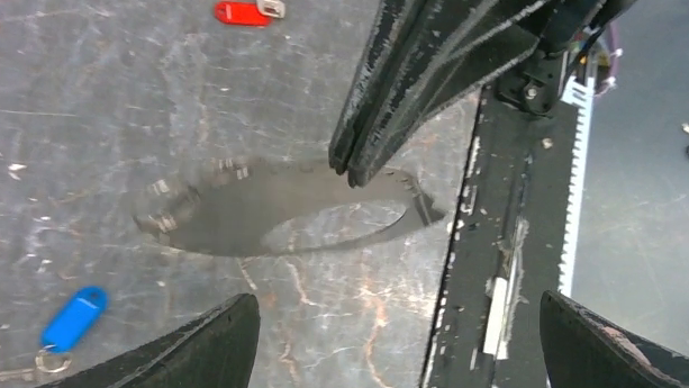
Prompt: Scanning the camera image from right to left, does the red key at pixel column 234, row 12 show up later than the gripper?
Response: yes

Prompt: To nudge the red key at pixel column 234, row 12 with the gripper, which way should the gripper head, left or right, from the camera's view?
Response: left

